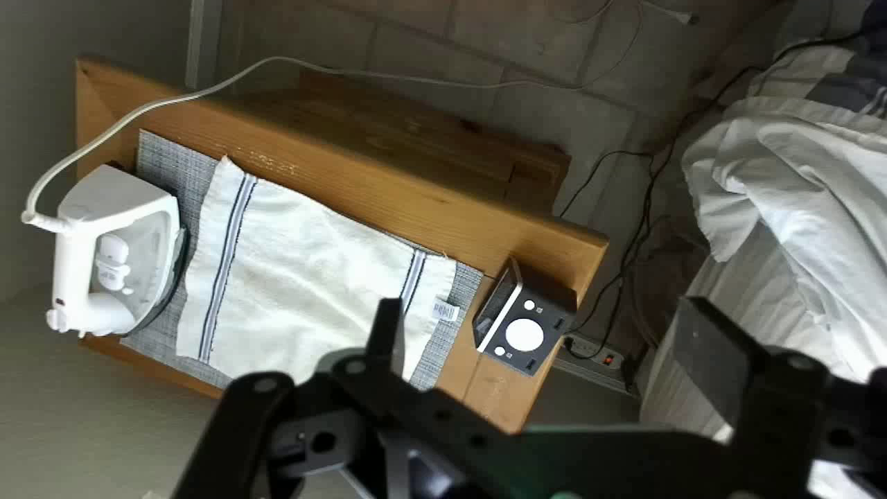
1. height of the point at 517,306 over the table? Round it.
0.07 m
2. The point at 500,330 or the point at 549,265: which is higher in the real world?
The point at 500,330
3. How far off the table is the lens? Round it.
0.55 m
